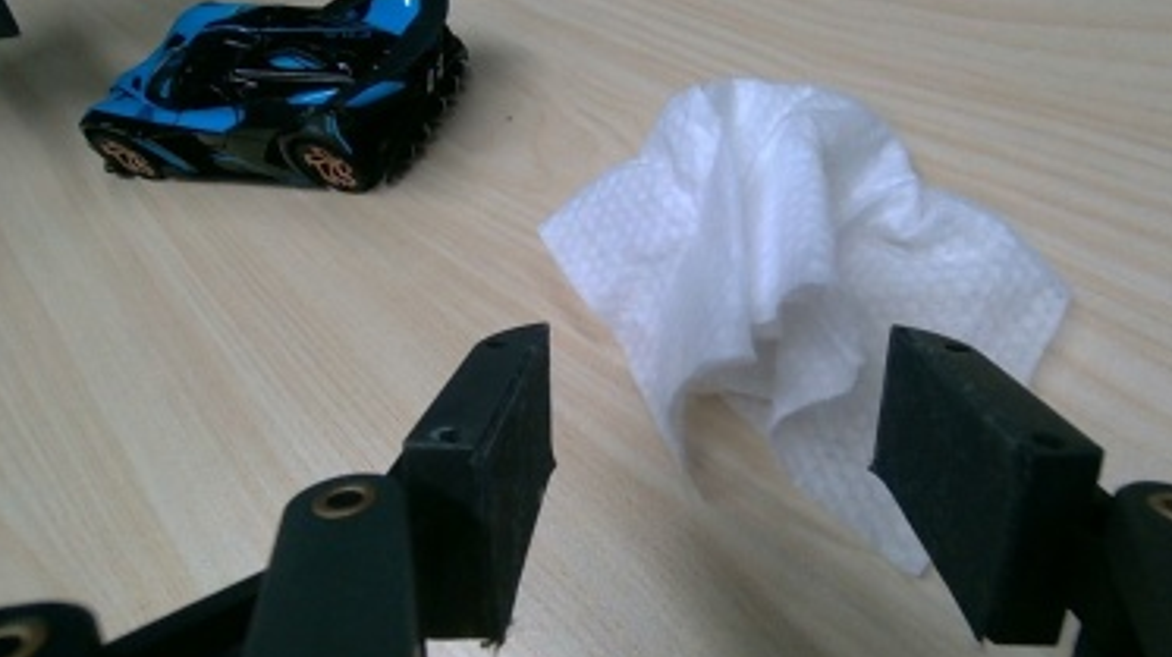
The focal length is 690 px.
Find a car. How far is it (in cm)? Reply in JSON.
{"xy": [287, 95], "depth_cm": 20.1}
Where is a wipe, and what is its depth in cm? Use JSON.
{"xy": [758, 243], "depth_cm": 13.1}
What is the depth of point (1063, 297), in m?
0.139
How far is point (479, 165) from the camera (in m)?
0.205
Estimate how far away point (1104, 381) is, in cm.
12.9
